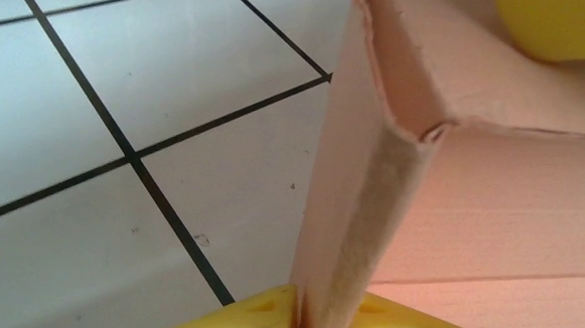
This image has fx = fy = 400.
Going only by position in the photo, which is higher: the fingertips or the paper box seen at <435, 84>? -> the paper box seen at <435, 84>
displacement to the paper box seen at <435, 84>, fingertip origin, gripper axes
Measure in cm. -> right: 1.4 cm / up: 5.9 cm / back: 2.1 cm
